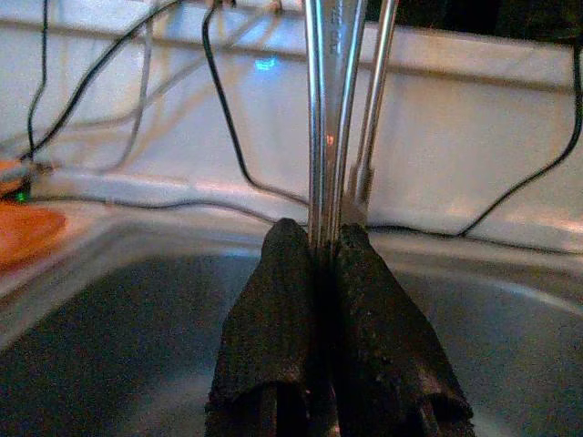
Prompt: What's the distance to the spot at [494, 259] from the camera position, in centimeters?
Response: 41.2 centimeters

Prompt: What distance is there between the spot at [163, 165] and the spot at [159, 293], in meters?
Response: 0.168 meters

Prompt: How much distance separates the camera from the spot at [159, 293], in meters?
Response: 0.354 meters

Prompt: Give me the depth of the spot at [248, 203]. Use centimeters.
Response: 44.6 centimeters

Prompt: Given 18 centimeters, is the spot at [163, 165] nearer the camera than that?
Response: No

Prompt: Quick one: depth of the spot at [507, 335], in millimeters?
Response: 366 millimeters

